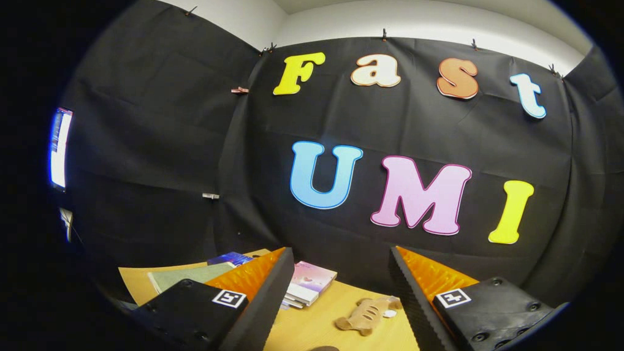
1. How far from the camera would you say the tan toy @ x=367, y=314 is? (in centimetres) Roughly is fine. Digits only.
42
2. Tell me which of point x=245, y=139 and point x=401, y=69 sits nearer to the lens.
point x=401, y=69
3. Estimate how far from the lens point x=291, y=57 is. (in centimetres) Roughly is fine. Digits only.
110
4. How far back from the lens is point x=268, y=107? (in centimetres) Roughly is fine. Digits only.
110
